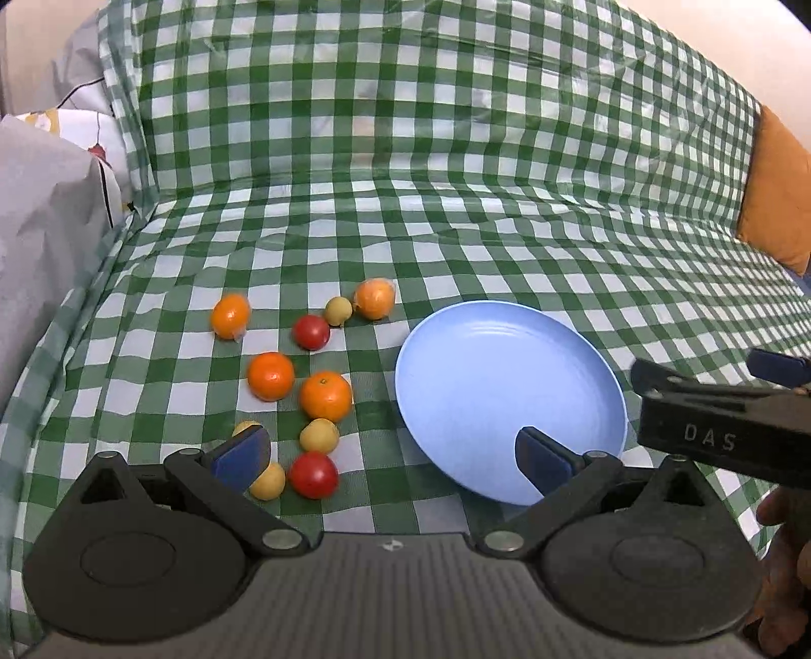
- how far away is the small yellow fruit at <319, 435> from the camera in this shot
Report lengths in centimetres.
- Roughly 25 cm.
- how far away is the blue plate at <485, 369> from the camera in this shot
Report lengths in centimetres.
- Roughly 33 cm.
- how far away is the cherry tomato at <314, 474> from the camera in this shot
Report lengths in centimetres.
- Roughly 22 cm.
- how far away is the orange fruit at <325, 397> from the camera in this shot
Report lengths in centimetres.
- Roughly 27 cm.
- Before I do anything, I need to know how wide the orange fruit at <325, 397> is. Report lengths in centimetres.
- roughly 4 cm
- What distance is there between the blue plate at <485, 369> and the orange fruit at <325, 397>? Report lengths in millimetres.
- Looks like 144 mm.
